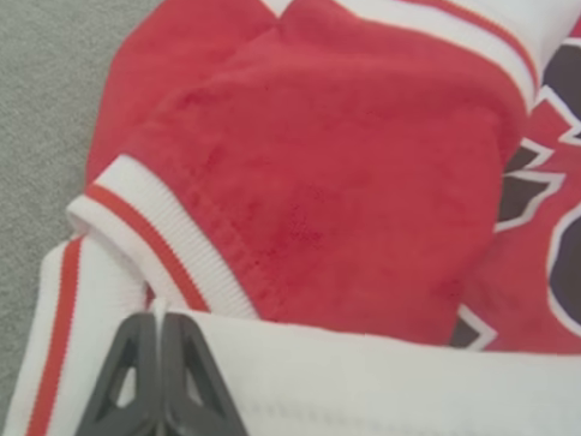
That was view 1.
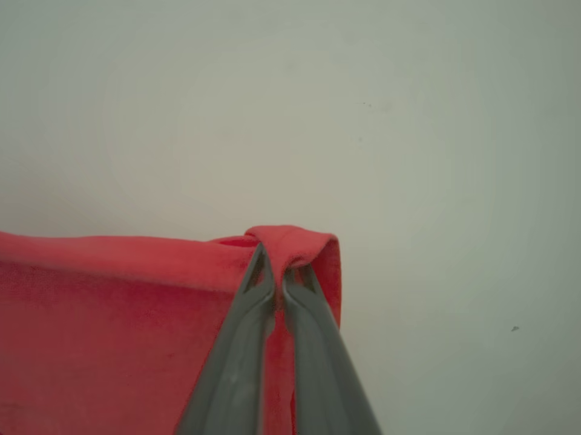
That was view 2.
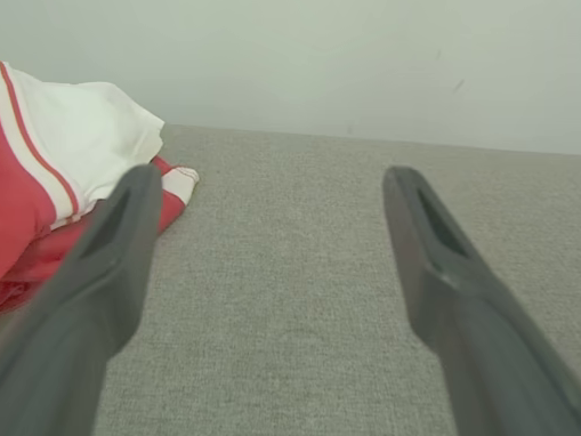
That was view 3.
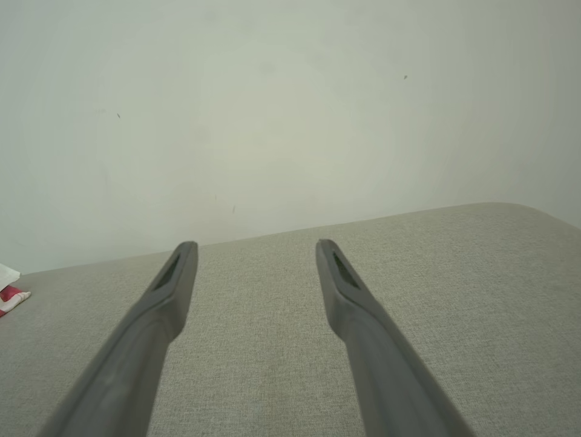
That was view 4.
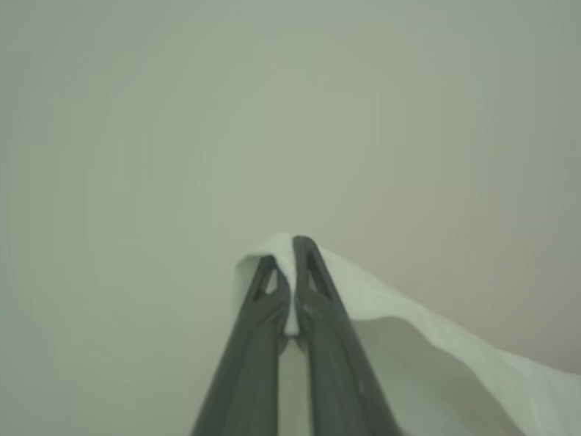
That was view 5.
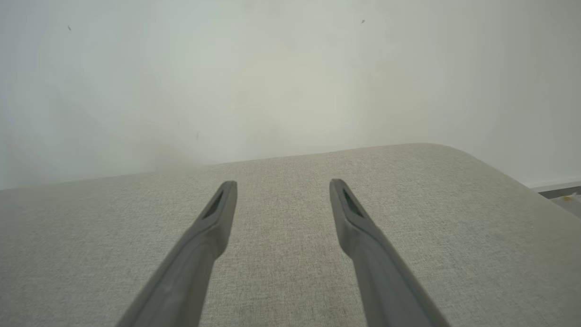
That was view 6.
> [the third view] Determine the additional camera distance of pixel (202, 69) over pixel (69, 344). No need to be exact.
570 millimetres
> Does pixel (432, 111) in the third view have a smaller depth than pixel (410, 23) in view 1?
No
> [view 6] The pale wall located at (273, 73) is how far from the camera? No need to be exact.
511 millimetres
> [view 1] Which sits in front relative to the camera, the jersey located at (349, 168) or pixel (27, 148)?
The jersey located at (349, 168)
